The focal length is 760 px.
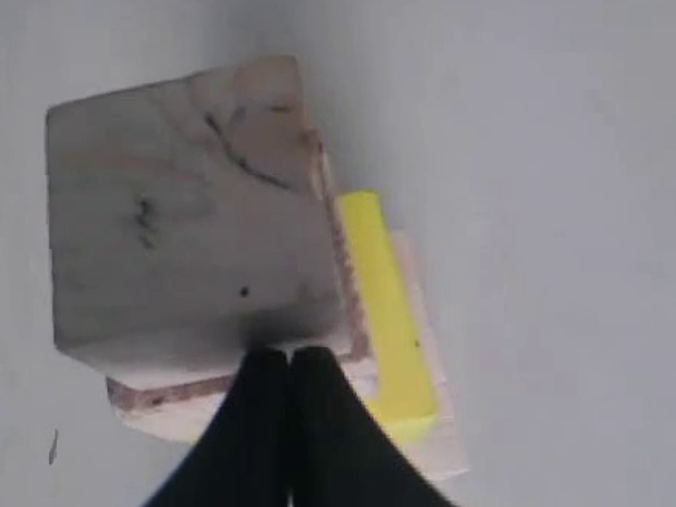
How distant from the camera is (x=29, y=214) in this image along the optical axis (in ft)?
1.19

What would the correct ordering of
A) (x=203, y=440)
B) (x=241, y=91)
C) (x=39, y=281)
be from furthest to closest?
(x=39, y=281) → (x=241, y=91) → (x=203, y=440)

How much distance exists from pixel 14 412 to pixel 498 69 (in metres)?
0.28

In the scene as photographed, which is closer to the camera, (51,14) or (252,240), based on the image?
(252,240)

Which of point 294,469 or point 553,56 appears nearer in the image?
point 294,469

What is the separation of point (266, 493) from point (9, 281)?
12.18 inches

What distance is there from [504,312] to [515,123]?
3.63 inches

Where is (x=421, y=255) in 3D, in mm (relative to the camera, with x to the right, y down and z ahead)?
(38, 1, 347)

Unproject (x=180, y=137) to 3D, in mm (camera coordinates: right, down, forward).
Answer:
(-24, -18, 113)

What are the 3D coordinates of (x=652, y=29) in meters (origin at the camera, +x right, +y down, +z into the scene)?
(0.152, -0.109, 0.378)

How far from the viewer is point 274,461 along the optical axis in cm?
8.8

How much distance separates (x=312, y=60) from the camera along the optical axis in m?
0.38

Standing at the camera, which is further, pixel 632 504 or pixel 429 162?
pixel 429 162

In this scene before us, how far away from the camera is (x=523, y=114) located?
36.7 cm

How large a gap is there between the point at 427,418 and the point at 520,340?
0.518ft

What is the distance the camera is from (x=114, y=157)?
113 mm

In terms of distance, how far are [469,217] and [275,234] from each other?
0.25 metres

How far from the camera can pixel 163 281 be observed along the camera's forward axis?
10.8 centimetres

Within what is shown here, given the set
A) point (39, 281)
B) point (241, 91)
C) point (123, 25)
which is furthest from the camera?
point (123, 25)

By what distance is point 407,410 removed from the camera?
0.18 meters

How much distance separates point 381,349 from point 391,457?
4.01 inches

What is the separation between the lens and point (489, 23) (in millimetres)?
383

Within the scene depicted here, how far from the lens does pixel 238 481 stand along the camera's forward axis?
81 millimetres
